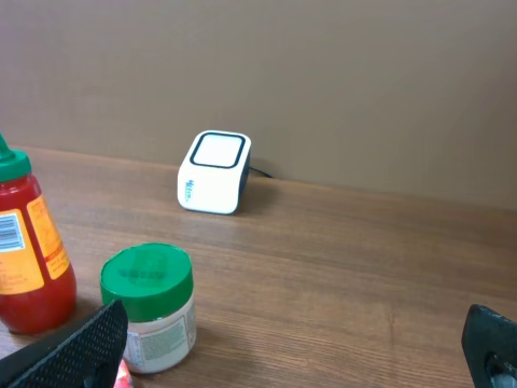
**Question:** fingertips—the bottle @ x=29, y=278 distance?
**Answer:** about 27.6 cm

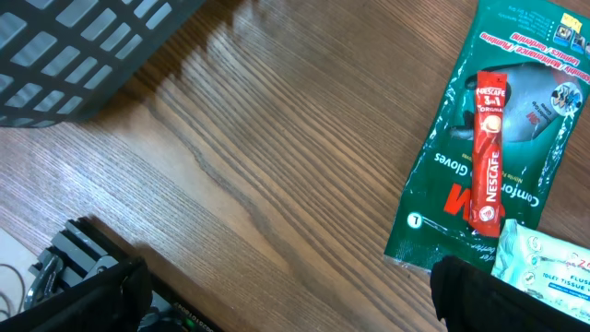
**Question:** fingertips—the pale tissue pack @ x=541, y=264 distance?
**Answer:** about 28.4 cm

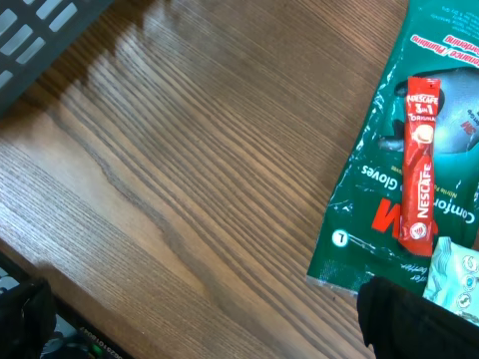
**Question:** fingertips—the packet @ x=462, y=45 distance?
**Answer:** about 33.3 cm

